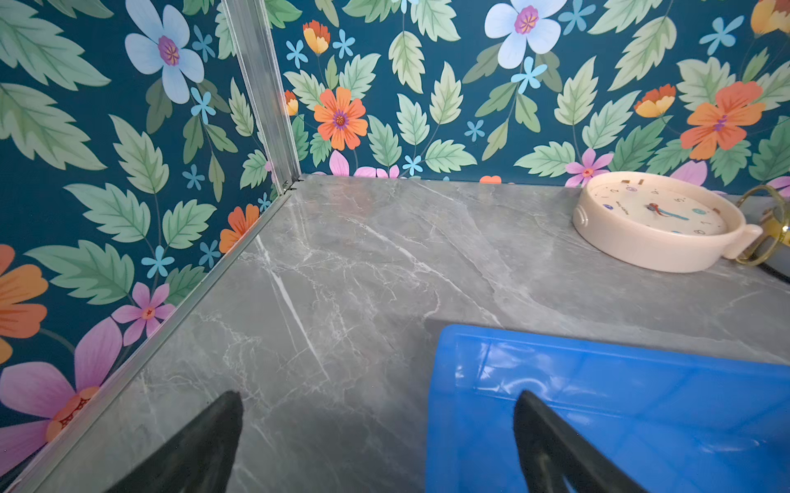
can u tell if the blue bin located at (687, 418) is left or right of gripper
right
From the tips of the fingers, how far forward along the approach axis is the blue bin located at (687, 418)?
0.038 metres
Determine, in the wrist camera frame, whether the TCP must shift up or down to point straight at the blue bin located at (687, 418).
down
